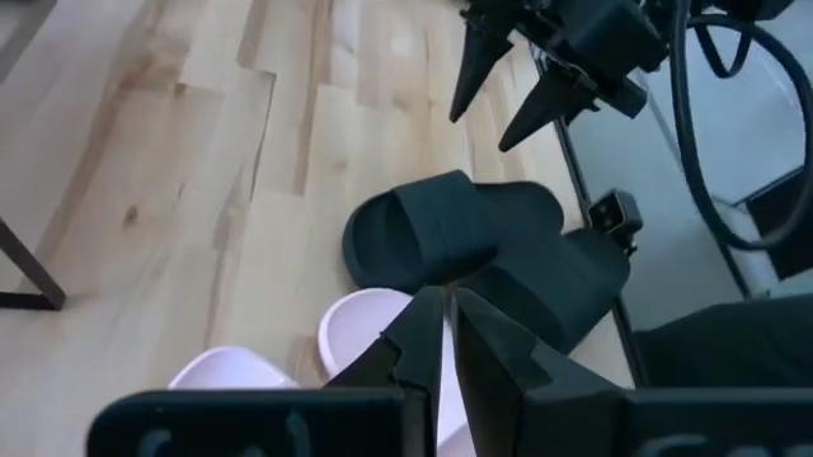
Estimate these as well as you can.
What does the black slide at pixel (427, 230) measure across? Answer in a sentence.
Measured across, the black slide at pixel (427, 230) comes to 9.0 cm.
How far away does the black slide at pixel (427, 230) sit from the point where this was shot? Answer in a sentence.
The camera is separated from the black slide at pixel (427, 230) by 33.4 cm.
